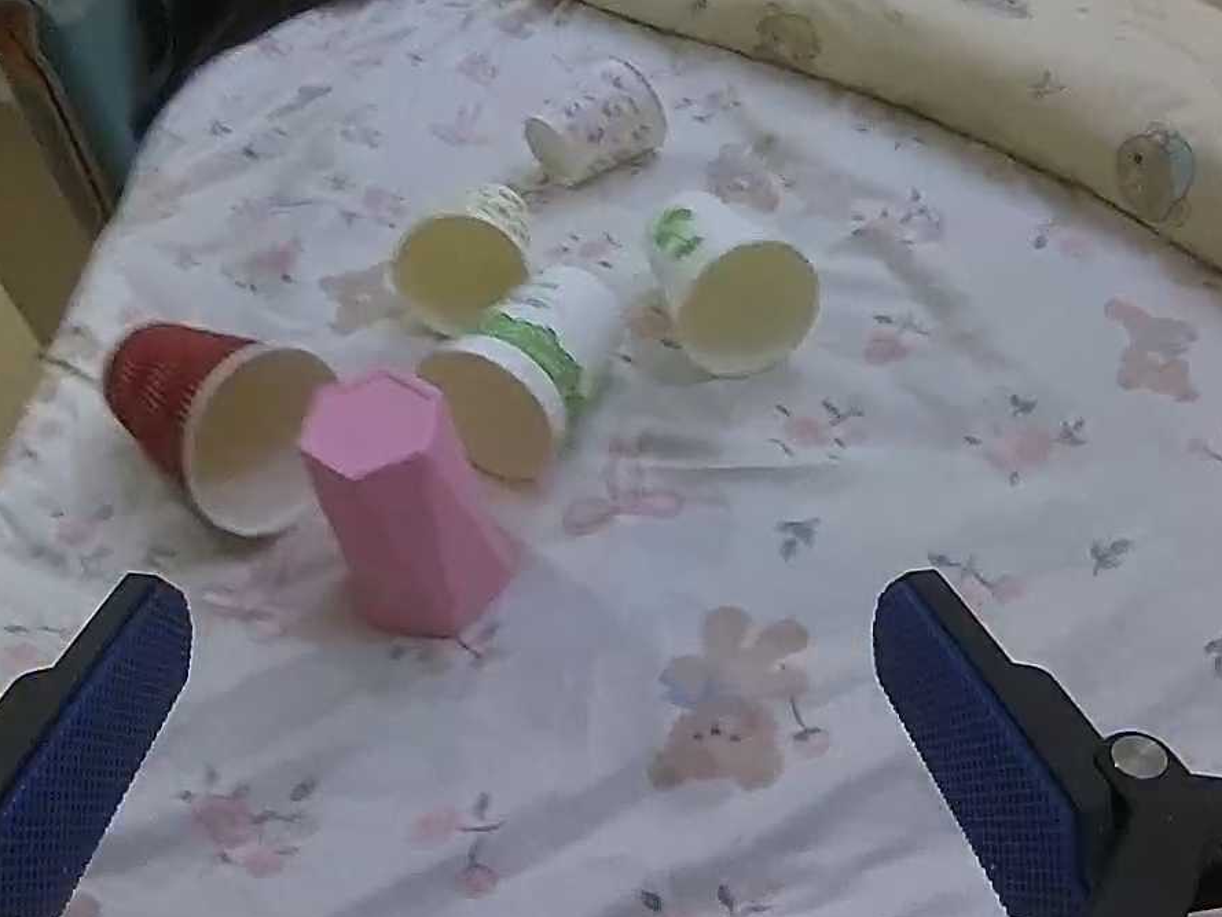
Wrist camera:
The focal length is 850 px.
What's the actual width across the faceted pink cup?

54 mm

Seen from the camera, which is farther off, the cream quilt at (x=1171, y=7) or the faceted pink cup?

the cream quilt

Measure the straight-line distance from the cream quilt at (x=1171, y=7) to the faceted pink cup at (x=430, y=558).

605 mm

